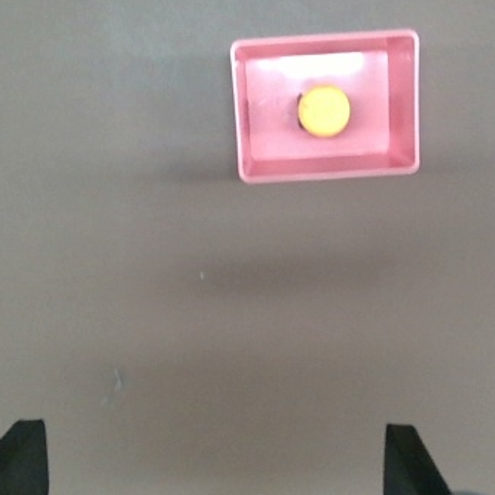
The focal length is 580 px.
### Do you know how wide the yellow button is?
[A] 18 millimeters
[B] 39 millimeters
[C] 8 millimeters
[B] 39 millimeters

